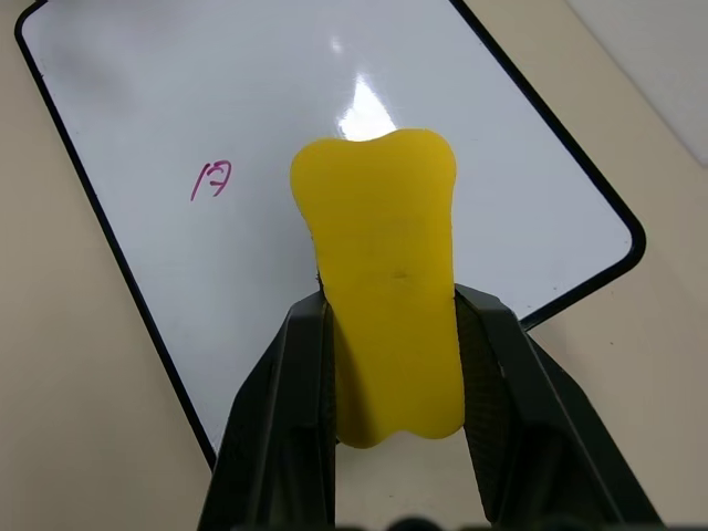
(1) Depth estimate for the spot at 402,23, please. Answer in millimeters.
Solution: 201mm
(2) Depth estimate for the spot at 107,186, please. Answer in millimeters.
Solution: 218mm
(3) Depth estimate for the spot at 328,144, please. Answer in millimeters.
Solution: 97mm
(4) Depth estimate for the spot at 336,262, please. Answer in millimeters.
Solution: 92mm
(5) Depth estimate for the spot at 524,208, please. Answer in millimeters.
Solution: 179mm
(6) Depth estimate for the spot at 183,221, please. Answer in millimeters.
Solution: 208mm
